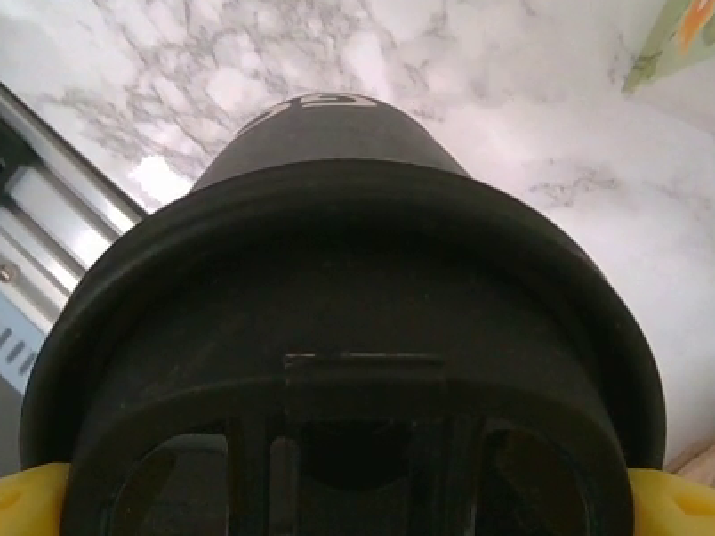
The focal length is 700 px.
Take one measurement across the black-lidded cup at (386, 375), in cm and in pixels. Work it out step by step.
True size ≈ 7.6 cm
Opposite edges: (34, 375), (657, 375)
Size in pixels = 657 − 34 = 623 px
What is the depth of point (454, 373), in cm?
6.6
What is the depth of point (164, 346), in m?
0.074
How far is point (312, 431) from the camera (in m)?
0.071
